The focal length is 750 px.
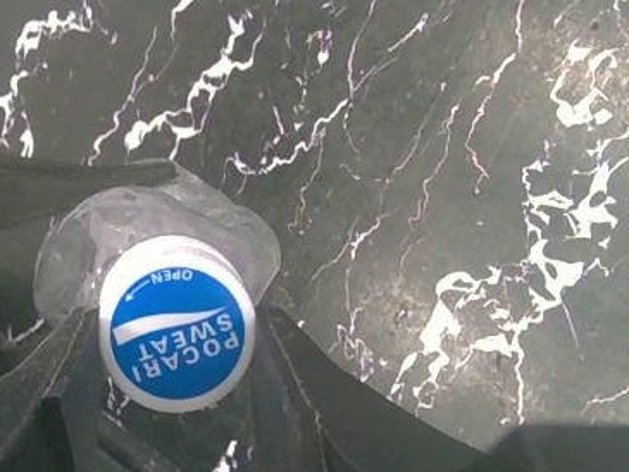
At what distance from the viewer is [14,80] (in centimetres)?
49.4

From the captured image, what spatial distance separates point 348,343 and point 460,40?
7.15 inches

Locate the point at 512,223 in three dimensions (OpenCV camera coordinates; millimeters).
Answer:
(103, -7, 420)

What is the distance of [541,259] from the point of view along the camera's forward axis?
16.46 inches

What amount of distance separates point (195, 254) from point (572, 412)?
34.5 centimetres

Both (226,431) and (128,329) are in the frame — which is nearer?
(128,329)

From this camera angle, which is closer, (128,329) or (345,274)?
(128,329)

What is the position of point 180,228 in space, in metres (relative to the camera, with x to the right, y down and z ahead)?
(-0.030, -0.002, 0.163)

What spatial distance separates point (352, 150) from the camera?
0.438 m

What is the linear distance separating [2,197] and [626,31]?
316 mm

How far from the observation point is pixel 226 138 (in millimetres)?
457

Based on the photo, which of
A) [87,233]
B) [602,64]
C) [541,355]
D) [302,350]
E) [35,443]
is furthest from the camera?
[541,355]

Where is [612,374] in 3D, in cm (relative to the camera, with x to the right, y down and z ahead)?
(15.1, 7.2, 41.7)

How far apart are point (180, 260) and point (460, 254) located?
317 mm

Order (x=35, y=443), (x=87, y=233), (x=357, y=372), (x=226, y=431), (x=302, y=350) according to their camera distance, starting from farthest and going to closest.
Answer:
(x=226, y=431), (x=357, y=372), (x=87, y=233), (x=302, y=350), (x=35, y=443)

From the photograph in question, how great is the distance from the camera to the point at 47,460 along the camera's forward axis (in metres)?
0.079

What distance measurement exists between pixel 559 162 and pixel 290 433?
0.355 m

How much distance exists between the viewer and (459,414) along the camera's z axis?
17.37 inches

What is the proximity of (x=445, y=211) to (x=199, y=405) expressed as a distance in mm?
312

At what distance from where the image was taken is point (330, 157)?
441mm

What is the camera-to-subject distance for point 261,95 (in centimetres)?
44.7

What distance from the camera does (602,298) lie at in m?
0.413
